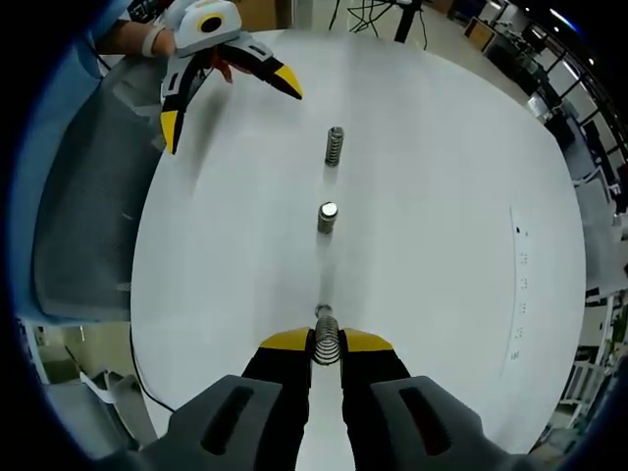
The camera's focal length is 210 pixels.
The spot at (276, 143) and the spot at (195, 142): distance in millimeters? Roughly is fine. approx. 124 millimeters
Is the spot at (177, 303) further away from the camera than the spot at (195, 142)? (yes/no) no
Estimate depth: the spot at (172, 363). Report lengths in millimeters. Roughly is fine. approx. 175 millimeters
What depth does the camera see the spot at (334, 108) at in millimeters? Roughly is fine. approx. 251 millimeters
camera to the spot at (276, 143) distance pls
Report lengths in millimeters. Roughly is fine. approx. 235 millimeters
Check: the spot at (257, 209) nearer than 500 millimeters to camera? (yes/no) yes
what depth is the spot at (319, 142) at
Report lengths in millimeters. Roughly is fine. approx. 238 millimeters
